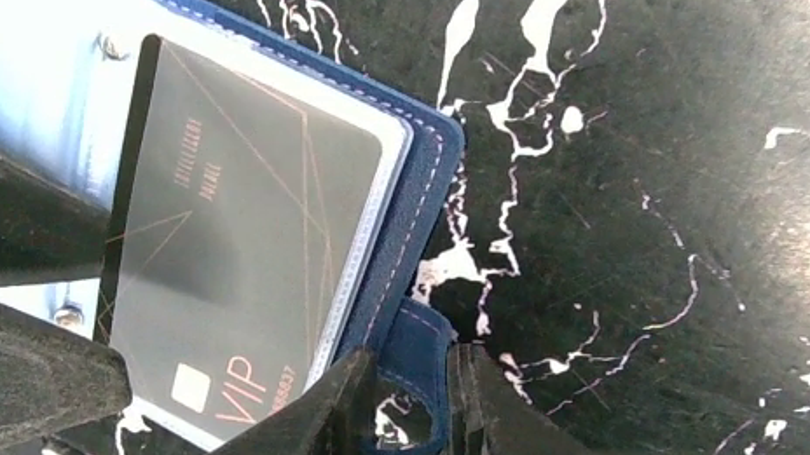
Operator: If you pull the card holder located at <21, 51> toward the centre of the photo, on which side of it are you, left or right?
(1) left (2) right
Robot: 2
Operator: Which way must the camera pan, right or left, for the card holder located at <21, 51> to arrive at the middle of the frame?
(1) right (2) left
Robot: 2
